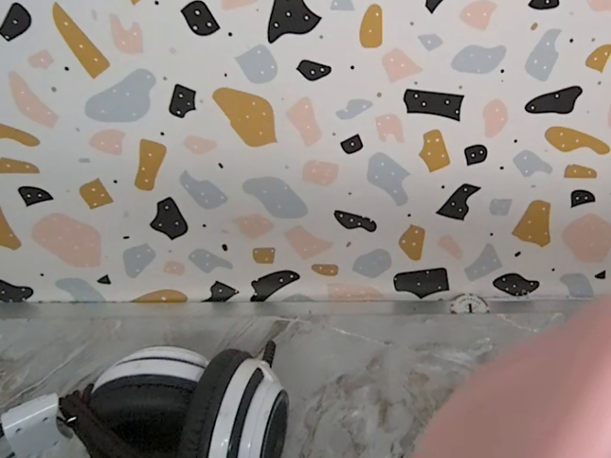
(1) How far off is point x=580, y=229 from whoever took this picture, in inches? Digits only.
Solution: 24.0
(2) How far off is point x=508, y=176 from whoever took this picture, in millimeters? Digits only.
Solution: 578
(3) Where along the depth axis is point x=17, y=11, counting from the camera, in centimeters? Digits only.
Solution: 50.9
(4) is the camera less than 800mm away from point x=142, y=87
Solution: yes
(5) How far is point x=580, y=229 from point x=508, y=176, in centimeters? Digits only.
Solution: 10.3
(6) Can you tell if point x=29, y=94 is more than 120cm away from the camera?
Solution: no
